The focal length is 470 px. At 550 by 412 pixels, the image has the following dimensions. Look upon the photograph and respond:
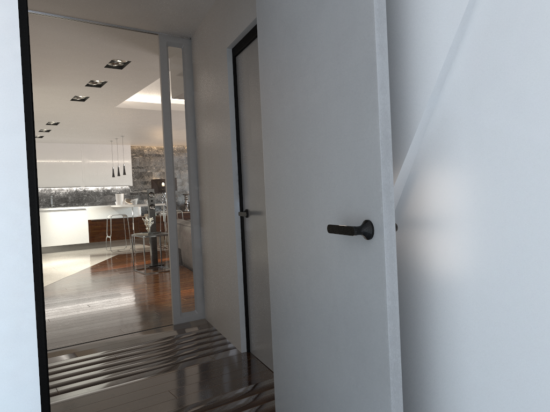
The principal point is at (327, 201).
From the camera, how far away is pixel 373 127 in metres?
1.36

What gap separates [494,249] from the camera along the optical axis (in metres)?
1.21

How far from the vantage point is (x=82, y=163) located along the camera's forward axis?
11.3m

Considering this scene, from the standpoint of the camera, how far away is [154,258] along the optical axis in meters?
7.76

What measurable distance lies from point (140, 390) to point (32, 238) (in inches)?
57.6

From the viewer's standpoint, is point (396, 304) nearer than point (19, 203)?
Yes

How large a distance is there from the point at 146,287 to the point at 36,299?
4502 mm

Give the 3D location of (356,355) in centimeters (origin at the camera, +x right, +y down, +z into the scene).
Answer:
(9, 49, 151)

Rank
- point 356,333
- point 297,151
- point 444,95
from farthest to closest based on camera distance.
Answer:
point 297,151 > point 356,333 > point 444,95

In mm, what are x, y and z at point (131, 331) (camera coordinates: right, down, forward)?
(-1620, 1081, 3909)

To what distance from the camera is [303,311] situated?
1854mm

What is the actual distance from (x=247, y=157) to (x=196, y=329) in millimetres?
1657

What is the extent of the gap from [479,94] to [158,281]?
5847 mm

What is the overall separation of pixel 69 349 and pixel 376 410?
2.97m

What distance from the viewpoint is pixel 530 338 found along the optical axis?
1.13 metres

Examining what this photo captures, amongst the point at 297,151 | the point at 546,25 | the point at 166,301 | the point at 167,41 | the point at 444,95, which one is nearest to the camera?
the point at 546,25

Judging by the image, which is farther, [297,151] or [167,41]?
[167,41]

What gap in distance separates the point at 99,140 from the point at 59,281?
17.0 feet

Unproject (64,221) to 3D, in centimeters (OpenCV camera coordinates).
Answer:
(-595, 45, 1072)

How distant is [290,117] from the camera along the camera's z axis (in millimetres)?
1869

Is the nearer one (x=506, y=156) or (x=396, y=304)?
(x=506, y=156)

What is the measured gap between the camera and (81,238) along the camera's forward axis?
10.9 m

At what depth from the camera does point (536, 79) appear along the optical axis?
1075mm
